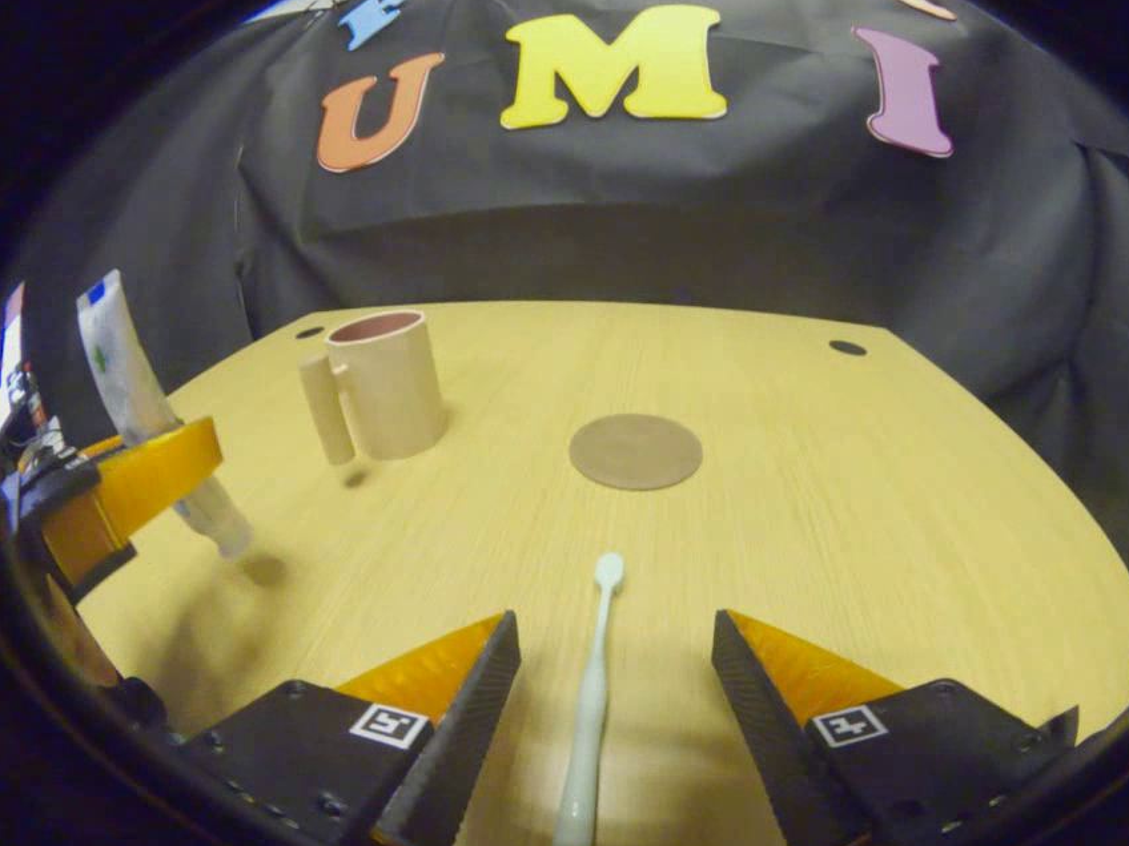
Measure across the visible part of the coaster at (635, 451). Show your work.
Real size ≈ 9.6 cm
Opposite edges: (569, 452), (702, 452)
Size in pixels = 702 − 569 = 133 px
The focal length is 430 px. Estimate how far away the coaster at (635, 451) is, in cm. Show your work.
Depth = focal length × real size ÷ size in pixels = 430 × 9.6 ÷ 133 = 31.0 cm
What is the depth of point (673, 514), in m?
0.250
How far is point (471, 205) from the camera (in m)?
0.545
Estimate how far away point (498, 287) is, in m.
0.629
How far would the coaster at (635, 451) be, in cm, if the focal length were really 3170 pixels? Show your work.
Depth = focal length × real size ÷ size in pixels = 3170 × 9.6 ÷ 133 = 228.8 cm
